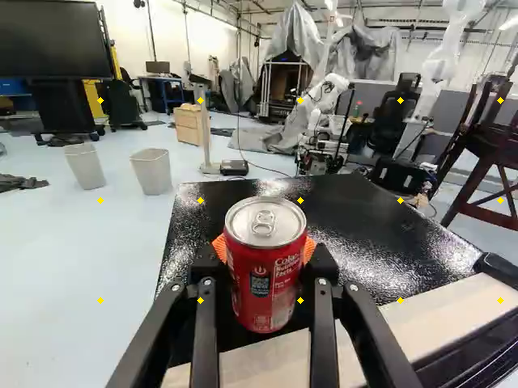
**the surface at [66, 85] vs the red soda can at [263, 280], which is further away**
surface at [66, 85]

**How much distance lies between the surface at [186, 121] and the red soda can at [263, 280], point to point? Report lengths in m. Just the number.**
3.63

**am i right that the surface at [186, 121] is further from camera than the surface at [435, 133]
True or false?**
true

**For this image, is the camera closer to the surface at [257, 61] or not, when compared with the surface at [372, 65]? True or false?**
false

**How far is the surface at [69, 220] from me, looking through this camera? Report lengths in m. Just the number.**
1.49

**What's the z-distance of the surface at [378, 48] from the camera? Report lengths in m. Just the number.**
3.05

